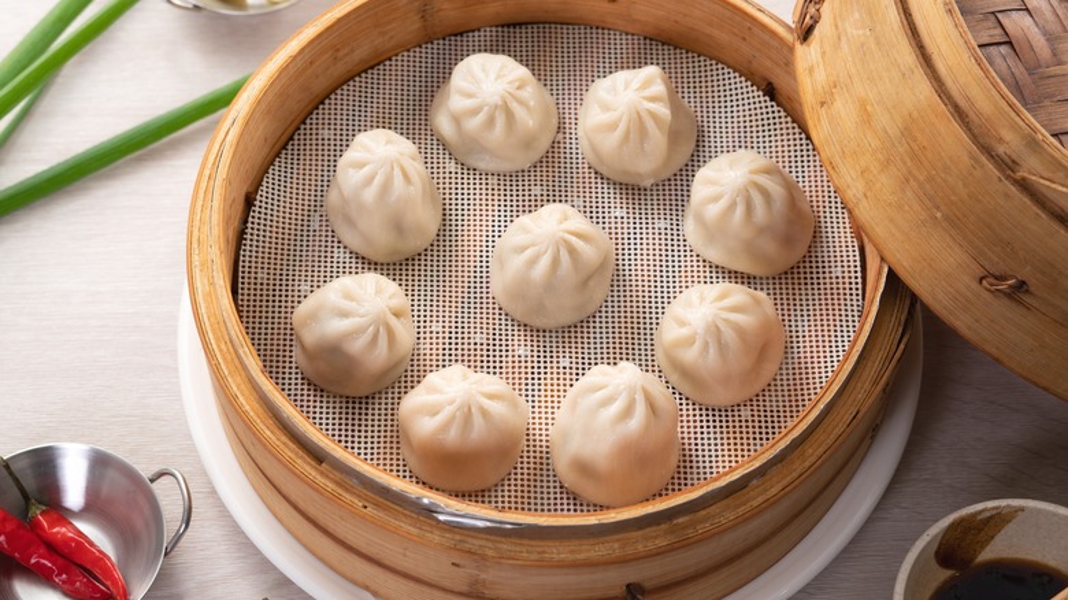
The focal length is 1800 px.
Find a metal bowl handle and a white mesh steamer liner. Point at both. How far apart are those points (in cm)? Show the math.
Metal bowl handle: at (184, 506), depth ≈ 66.5 cm
White mesh steamer liner: at (500, 200), depth ≈ 69.4 cm
Difference across the image ≈ 16.4 cm
Depth difference = 69.4 - 66.5 = 2.9 cm
Total distance = sqrt(difference across the image^2 + depth difference^2) = sqrt(16.4^2 + 2.9^2) = 16.7 cm
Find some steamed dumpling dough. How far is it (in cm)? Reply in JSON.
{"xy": [616, 436], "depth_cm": 61.7}
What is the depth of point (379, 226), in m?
0.664
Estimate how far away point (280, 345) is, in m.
0.656
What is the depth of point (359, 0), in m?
0.677
